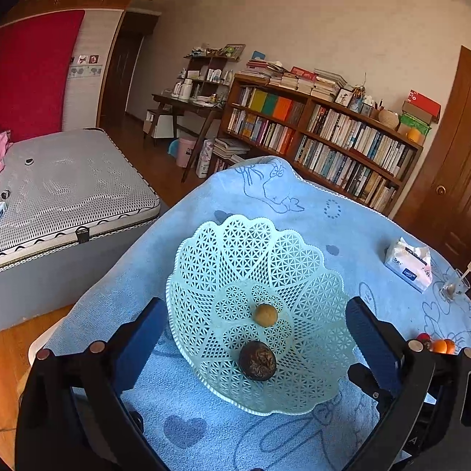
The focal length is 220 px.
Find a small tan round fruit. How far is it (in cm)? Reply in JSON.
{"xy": [266, 314], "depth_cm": 22.7}
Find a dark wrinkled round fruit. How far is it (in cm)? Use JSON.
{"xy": [258, 361], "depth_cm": 17.9}
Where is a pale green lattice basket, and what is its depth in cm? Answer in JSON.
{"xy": [242, 254], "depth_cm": 26.9}
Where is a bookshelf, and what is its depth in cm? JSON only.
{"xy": [322, 134], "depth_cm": 138.8}
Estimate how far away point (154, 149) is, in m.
2.535
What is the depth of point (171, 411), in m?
0.134
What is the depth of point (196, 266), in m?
0.216
